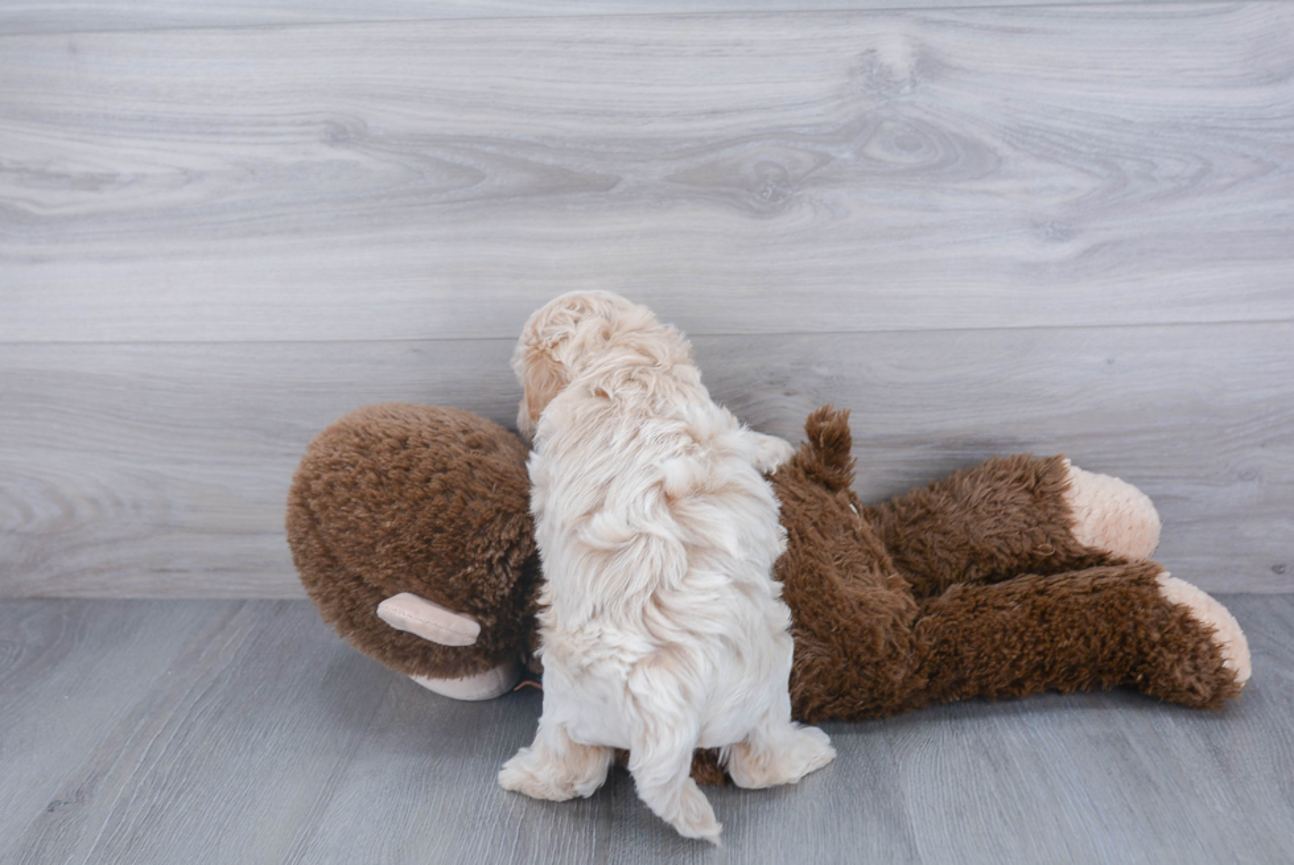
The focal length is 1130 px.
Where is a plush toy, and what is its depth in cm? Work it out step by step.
Pixel: (841, 576)
Edge pixels: (287, 523), (1231, 616)
Size in the image = √((1231 - 287)² + (616 - 523)²) = 949 px
Physical size ≈ 55.3 cm
Distance from the camera = focal length × physical size / size in the image = 1130 × 55.3 / 949 = 65.8 cm
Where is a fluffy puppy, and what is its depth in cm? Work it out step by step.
Pixel: (650, 569)
Edge pixels: (602, 292), (697, 835)
Size in the image = √((697 - 602)² + (835 - 292)²) = 551 px
Physical size ≈ 28.1 cm
Distance from the camera = focal length × physical size / size in the image = 1130 × 28.1 / 551 = 57.6 cm
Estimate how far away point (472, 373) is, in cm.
74.2
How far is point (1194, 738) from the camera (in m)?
0.64
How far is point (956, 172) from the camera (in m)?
0.69
